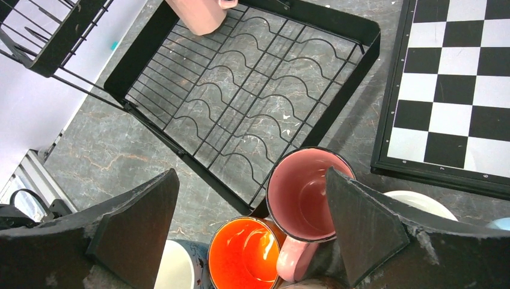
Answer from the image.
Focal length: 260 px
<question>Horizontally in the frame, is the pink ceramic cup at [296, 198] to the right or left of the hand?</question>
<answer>right</answer>
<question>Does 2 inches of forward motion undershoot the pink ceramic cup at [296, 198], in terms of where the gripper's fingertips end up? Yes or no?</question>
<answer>yes</answer>
